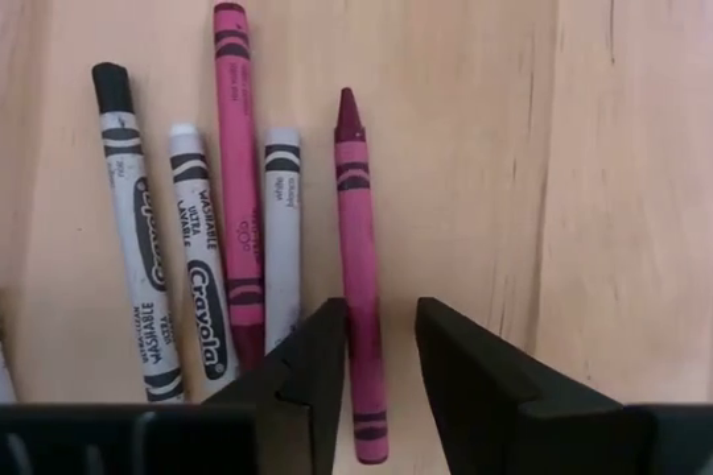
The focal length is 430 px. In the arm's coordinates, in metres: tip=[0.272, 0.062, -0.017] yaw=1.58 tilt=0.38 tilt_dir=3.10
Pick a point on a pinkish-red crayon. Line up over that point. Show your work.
Pinkish-red crayon: pixel (240, 203)
Spot straight below the gripper: (386, 312)
Error right in the picture ≈ -0.036 m
Error up in the picture ≈ 0.027 m
Picture right, in the arm's axes = (cos(yaw), sin(yaw)) = (cos(1.58), sin(1.58)) = (-0.009, 1.000)
Picture up, in the arm's axes = (-sin(yaw), cos(yaw)) = (-1.000, -0.009)
Move = error right × picture right + error up × picture up = -0.036 × (-0.009, 1.000) + 0.027 × (-1.000, -0.009) = (-0.027, -0.036) m
Goal = tip + move = (0.272, 0.062) + (-0.027, -0.036) = (0.245, 0.026) m
Distance to move = √((-0.027)² + (-0.036)²) = 0.045 m
Lined up before moving (within 0.02 m)? 0.045 ≥ 0.02, so no
